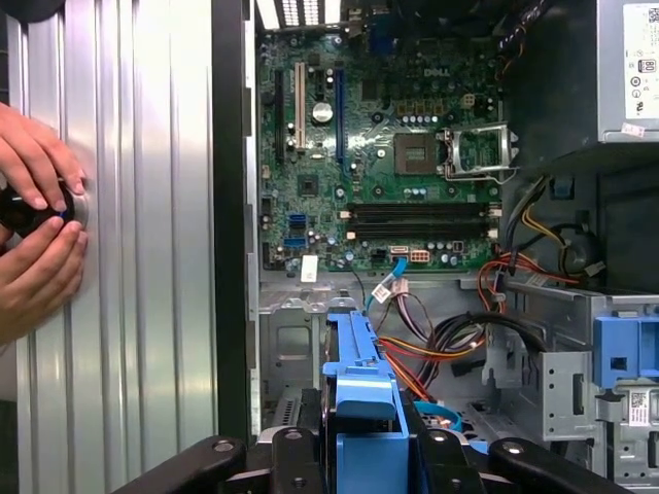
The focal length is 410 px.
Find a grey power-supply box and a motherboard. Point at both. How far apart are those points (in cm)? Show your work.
Grey power-supply box: at (582, 84), depth ≈ 29.0 cm
Motherboard: at (360, 113), depth ≈ 41.2 cm
Gap across the image ≈ 15.2 cm
Depth gap = 41.2 - 29.0 = 12.2 cm
Straight-line distance = √(gap across the image² + depth gap²) = √(15.2² + 12.2²) = 19.5 cm
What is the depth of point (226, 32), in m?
0.257
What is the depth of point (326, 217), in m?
0.411
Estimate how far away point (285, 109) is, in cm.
41.0
